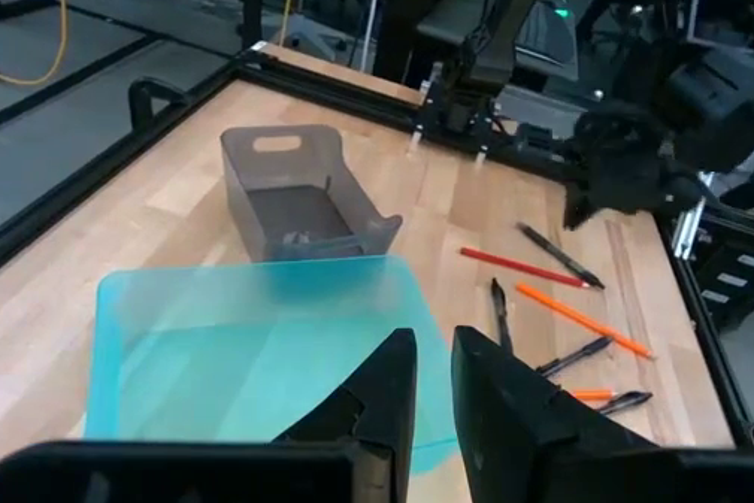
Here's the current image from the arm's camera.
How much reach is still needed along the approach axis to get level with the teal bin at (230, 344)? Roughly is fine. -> Around 0.28 meters
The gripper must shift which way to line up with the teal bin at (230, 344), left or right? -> Left
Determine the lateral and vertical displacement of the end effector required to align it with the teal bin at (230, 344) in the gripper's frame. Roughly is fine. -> Left: 0.15 meters, down: 0.16 meters
